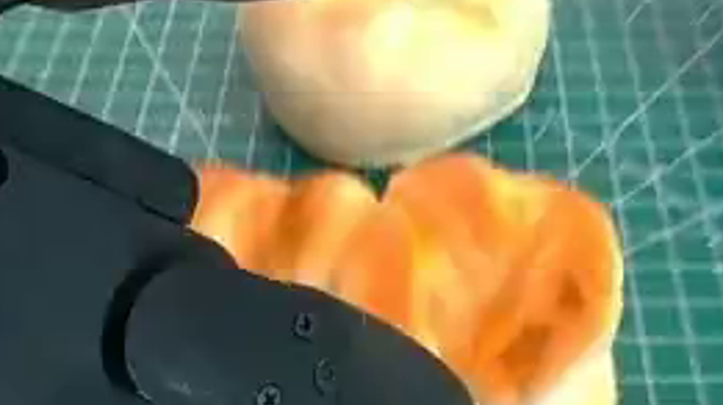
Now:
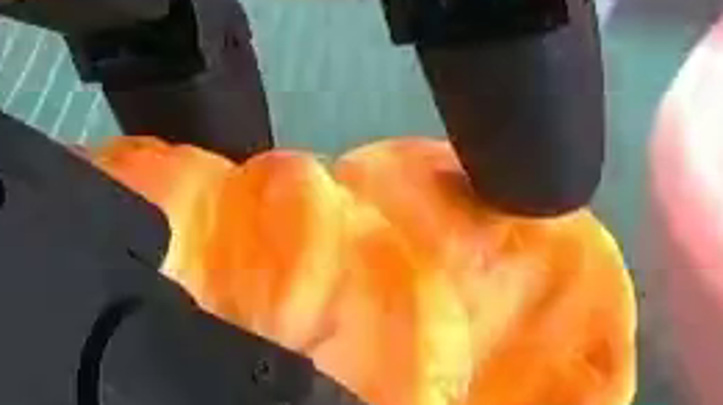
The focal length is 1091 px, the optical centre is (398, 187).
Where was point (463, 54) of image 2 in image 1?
moved
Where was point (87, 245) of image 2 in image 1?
on the gripper
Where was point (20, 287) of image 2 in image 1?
on the gripper
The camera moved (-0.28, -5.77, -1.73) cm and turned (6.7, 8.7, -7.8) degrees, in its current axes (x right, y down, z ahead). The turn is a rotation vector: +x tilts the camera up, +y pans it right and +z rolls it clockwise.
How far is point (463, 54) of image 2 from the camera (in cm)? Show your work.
In image 1: it moved, so can't triangulate
Depth by eye ≈ 13.2 cm
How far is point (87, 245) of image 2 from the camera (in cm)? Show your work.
In image 1: it moves with the camera, so can't triangulate
Depth by eye ≈ 9.2 cm
